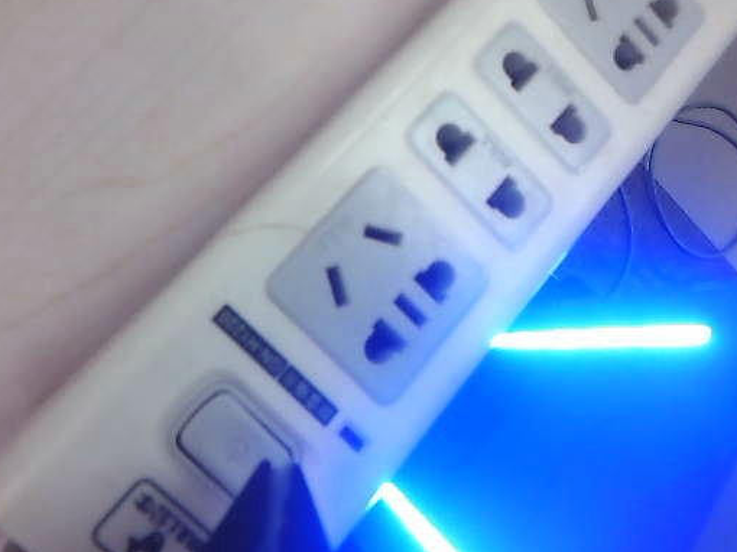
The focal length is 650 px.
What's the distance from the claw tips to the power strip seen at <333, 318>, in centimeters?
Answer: My estimate: 3cm.
